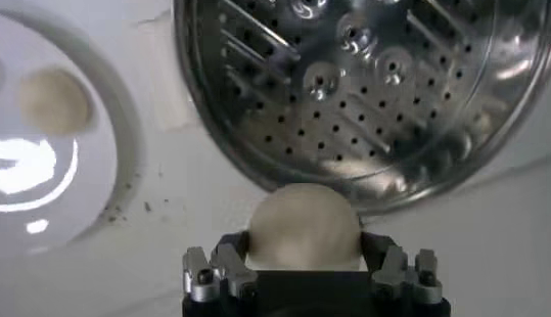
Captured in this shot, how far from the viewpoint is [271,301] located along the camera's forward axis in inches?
5.45

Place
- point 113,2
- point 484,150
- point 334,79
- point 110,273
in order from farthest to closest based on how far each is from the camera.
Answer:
point 110,273, point 113,2, point 334,79, point 484,150

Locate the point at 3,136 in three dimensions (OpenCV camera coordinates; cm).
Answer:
(-35.4, -2.9, 44.7)

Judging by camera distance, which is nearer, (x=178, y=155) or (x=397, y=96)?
(x=397, y=96)

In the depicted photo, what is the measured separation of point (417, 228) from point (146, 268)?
43.7cm

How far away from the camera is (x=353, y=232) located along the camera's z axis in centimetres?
22.3

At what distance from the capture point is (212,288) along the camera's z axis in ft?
0.46

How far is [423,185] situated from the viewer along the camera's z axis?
287 millimetres

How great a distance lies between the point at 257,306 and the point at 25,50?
0.44 metres

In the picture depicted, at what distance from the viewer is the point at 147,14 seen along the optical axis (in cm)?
41.0

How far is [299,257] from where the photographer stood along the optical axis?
21.0cm

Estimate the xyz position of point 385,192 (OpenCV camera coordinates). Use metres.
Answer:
(0.099, 0.031, 0.294)

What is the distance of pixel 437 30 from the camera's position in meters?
0.30

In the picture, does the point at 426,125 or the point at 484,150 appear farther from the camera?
the point at 426,125

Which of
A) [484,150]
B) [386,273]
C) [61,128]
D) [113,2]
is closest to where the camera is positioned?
[386,273]

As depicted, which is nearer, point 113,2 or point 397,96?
point 397,96

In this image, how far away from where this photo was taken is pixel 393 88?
1.031 feet

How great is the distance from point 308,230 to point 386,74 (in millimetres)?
179

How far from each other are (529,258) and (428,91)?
313mm

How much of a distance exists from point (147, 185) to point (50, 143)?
0.13 metres

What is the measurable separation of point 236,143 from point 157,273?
376 mm

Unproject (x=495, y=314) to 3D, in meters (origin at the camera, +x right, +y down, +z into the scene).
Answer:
(0.303, 0.215, 0.444)

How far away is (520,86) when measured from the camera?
270 mm
